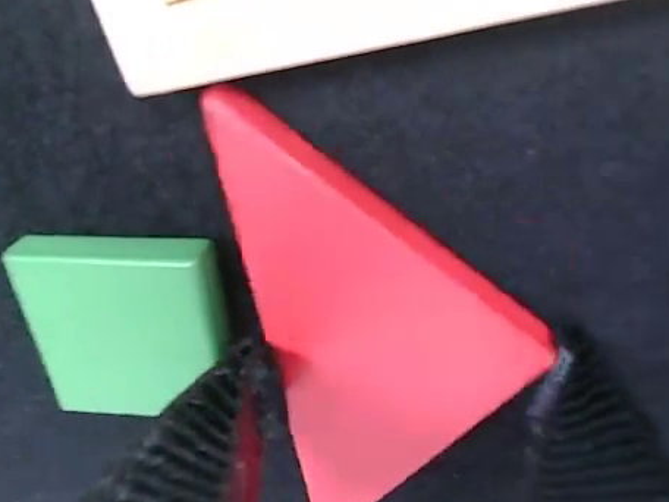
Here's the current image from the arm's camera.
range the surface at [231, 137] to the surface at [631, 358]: 3.0 inches
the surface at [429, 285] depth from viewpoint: 4.2 inches
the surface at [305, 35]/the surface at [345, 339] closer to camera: The surface at [305, 35]
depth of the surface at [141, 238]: 4.6 inches
